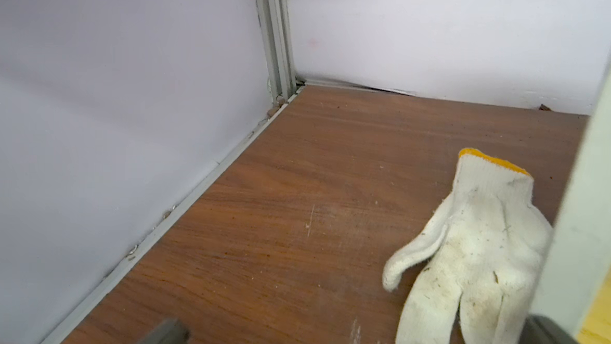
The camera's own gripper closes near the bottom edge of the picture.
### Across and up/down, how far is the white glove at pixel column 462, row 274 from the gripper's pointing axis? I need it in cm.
right 7.4 centimeters, down 9.1 centimeters

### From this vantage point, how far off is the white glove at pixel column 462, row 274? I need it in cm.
23.1 centimeters

